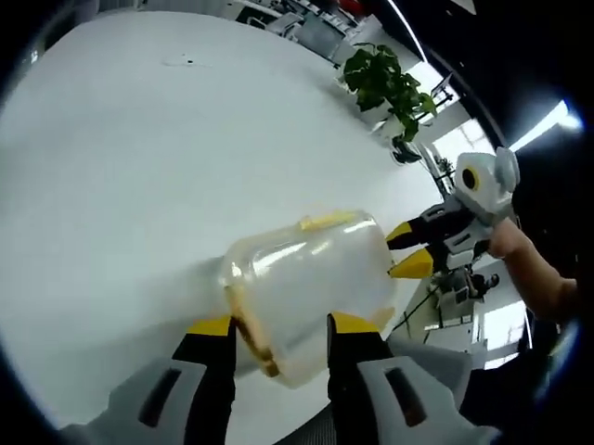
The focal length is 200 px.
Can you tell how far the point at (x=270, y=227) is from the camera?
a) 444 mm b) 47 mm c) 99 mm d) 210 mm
d) 210 mm
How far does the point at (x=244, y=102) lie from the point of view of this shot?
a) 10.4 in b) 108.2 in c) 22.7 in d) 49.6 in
a) 10.4 in
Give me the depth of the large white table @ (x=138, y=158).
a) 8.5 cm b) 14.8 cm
b) 14.8 cm
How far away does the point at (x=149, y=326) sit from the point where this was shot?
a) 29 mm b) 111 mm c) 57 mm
b) 111 mm
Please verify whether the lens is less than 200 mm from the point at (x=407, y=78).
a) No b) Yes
a) No
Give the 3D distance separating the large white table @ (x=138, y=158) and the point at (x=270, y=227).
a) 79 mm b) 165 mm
b) 165 mm
